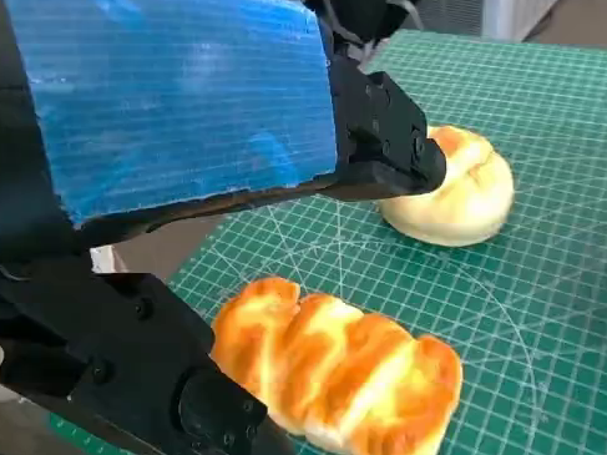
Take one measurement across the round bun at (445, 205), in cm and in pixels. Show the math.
Physical span ≈ 6.7 cm
Endpoints: (421, 241), (489, 142)
Span in the image = √((489 - 421)² + (241 - 142)²) = 120 px
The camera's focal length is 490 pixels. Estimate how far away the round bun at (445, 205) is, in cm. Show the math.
Distance = focal length × physical span / span in the image = 490 × 6.7 / 120 = 27.4 cm
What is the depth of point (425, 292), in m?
0.26
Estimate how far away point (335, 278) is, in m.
0.28
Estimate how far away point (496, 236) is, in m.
0.28
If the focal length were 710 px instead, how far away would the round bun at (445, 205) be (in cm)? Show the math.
Distance = focal length × physical span / span in the image = 710 × 6.7 / 120 = 39.6 cm
